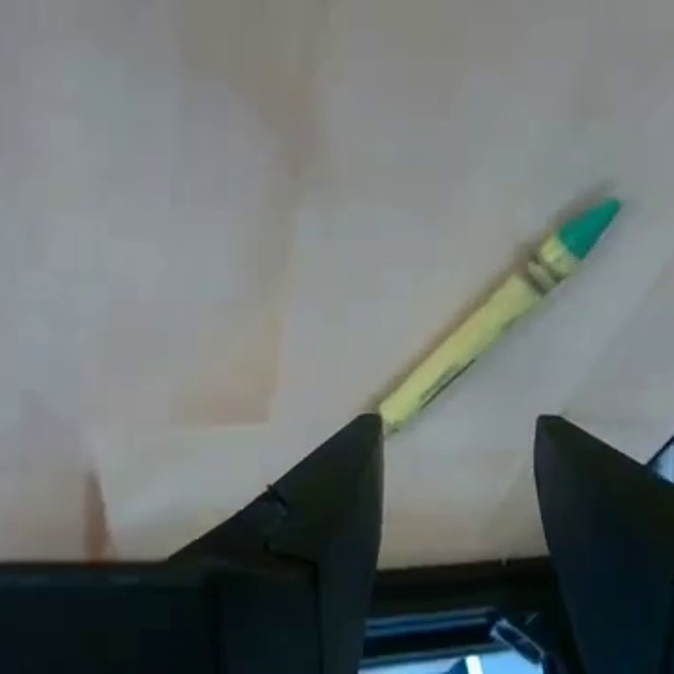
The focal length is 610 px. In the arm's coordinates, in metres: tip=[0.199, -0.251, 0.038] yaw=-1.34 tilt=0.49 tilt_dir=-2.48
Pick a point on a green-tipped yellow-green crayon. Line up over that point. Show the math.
Green-tipped yellow-green crayon: at (568, 244)
Spot straight below the gripper: (420, 307)
Offset right in the picture ≈ 0.031 m
Offset up in the picture ≈ 0.014 m
Picture right, in the arm's axes = (cos(yaw), sin(yaw)) = (cos(-1.34), sin(-1.34)) = (0.229, -0.973)
Picture up, in the arm's axes = (-sin(yaw), cos(yaw)) = (0.973, 0.229)
Move = offset right × picture right + offset up × picture up = 0.031 × (0.229, -0.973) + 0.014 × (0.973, 0.229) = (0.021, -0.027) m
Target = tip + move = (0.199, -0.251) + (0.021, -0.027) = (0.220, -0.278) m
Length of the move = √(0.021² + (-0.027)²) = 0.034 m
Lined up already (within 0.02 m)? 0.034 ≥ 0.02, so no
